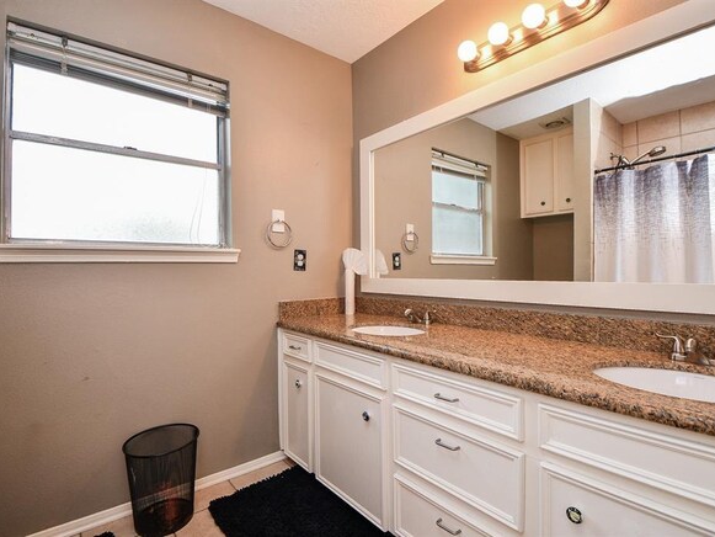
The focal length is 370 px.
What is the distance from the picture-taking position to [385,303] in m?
2.14

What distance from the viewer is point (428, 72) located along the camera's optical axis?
1.88 metres

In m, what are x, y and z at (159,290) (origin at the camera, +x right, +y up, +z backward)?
(-0.91, -0.10, -1.72)

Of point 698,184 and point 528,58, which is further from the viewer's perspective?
point 528,58

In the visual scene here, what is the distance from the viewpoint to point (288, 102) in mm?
2130

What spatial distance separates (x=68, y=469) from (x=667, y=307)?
2.30m

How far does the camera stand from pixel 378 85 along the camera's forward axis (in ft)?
7.17

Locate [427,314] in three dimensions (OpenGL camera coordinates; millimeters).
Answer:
(359, -235, -1852)

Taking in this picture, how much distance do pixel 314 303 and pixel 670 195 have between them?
5.58ft

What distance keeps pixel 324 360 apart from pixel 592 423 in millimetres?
1109

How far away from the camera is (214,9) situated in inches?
73.9

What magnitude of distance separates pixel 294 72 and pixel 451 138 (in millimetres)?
1040

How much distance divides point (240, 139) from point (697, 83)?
6.13 ft

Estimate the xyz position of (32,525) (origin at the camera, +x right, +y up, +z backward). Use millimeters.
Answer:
(-1271, -1005, -1474)

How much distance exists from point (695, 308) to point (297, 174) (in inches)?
73.7

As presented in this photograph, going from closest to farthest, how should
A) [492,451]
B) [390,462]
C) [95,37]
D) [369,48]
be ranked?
[492,451] < [390,462] < [95,37] < [369,48]

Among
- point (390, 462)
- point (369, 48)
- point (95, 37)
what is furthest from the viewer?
point (369, 48)

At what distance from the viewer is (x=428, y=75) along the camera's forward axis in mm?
1880

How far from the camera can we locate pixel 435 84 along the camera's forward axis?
1.85 m

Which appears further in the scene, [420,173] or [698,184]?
[420,173]

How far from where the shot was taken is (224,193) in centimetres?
197

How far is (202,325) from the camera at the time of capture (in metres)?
1.84

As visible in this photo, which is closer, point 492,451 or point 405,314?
point 492,451
